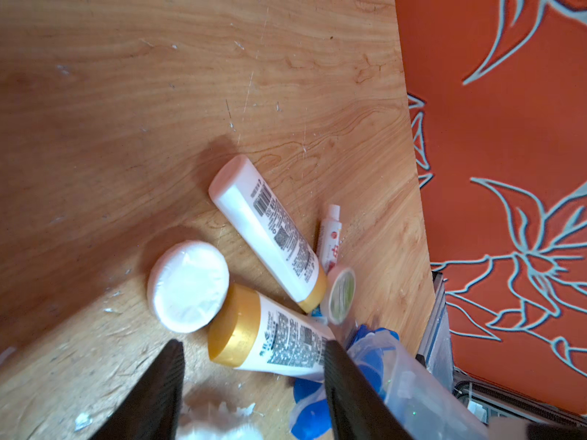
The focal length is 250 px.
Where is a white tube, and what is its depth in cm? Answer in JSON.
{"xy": [241, 193], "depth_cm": 13.9}
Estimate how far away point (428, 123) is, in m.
0.48
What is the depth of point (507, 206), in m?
0.45
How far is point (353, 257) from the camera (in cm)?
27.8
